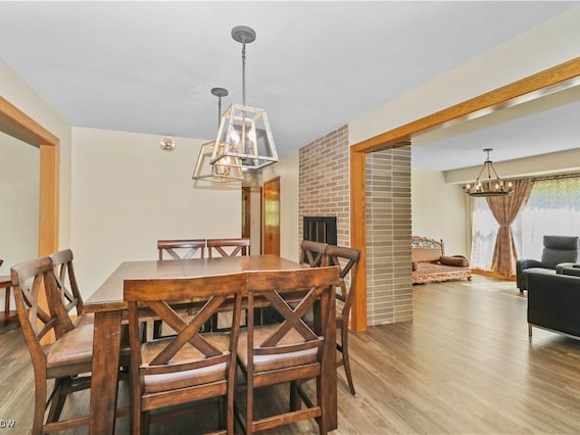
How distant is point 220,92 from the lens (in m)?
2.65

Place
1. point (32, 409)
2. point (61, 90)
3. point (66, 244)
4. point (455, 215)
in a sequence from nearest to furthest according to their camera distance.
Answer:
point (32, 409), point (61, 90), point (66, 244), point (455, 215)

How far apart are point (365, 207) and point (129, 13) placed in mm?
2708

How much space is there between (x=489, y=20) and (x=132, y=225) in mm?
4047

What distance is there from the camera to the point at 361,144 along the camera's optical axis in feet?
10.8

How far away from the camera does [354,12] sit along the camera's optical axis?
166 cm

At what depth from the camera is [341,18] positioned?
171 centimetres

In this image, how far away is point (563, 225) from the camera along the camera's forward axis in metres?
6.03

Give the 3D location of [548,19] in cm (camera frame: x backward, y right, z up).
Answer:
(-172, 147, 112)

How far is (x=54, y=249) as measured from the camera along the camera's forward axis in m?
3.10

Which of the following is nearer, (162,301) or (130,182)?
(162,301)

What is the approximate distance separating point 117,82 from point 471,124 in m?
3.88

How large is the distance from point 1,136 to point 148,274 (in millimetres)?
3233

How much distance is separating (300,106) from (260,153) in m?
2.15

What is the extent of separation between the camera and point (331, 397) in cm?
159

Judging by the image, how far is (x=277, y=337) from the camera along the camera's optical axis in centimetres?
148

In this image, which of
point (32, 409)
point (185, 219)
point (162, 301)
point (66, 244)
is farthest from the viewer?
point (185, 219)

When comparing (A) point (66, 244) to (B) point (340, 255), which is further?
(A) point (66, 244)

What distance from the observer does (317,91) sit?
2.67 meters

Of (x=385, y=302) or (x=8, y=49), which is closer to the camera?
(x=8, y=49)

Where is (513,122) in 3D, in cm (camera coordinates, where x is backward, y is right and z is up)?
(-369, 272, 116)

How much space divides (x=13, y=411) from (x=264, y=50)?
9.36 ft

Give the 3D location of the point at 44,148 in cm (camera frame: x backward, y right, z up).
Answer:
(-309, -258, 72)
